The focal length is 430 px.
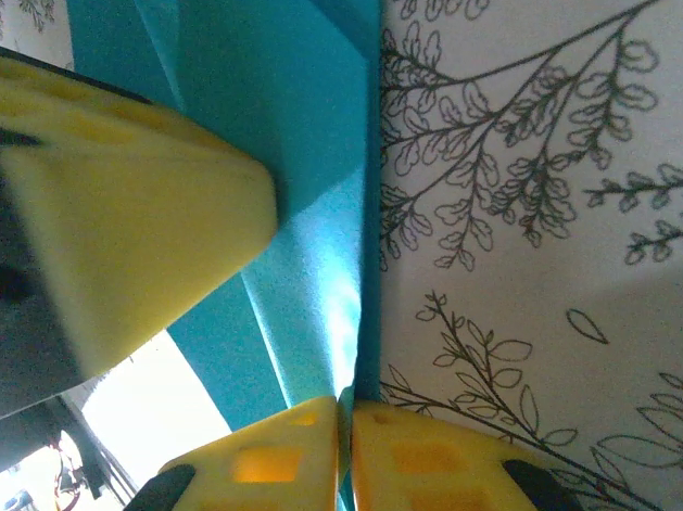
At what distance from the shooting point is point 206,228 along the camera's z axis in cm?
6.9

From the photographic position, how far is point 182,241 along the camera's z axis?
0.066 m

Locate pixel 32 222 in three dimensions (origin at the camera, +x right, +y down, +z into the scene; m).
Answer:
(-0.038, -0.004, 0.052)

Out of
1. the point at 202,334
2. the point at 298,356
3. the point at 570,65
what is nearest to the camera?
the point at 570,65

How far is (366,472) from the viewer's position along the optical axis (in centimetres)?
6.3

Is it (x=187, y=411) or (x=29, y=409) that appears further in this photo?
(x=29, y=409)

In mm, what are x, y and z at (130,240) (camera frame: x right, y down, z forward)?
(-30, -2, 60)

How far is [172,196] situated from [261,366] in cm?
5.8

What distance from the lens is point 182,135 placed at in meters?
0.077

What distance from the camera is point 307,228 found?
79 millimetres

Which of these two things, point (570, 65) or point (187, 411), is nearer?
point (570, 65)

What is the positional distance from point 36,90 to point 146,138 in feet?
0.075

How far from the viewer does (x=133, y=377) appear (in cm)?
19.5

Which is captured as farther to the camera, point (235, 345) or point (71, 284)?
point (235, 345)

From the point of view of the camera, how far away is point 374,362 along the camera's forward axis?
0.081 meters

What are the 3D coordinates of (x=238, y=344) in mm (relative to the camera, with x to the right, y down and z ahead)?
(-27, 23, 111)

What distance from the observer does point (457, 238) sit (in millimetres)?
62

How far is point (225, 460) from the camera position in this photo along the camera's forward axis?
0.065 m

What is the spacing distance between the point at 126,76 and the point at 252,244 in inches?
2.38

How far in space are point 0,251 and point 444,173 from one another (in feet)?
0.194

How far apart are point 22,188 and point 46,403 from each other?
0.404 metres

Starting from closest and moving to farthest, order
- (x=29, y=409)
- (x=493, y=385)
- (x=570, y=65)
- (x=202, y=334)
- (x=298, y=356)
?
(x=570, y=65), (x=493, y=385), (x=298, y=356), (x=202, y=334), (x=29, y=409)

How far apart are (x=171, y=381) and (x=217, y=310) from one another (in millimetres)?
68
